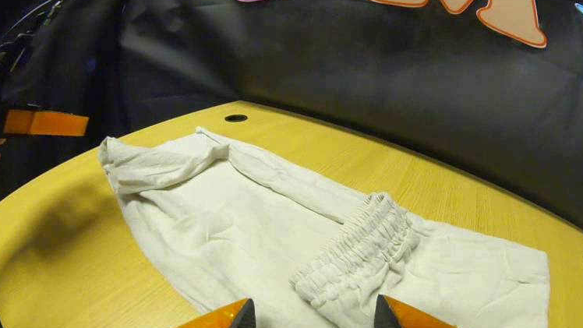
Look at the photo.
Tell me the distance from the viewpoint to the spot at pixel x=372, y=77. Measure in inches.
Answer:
Roughly 17.3 in
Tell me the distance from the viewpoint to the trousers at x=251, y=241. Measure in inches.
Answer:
Roughly 9.2 in
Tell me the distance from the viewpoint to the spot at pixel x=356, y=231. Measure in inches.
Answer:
Roughly 7.5 in
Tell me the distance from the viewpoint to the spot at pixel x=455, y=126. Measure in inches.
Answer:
Roughly 15.0 in
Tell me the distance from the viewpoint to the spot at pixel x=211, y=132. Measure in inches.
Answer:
Roughly 17.8 in
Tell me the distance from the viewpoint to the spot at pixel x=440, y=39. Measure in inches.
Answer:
Roughly 13.0 in
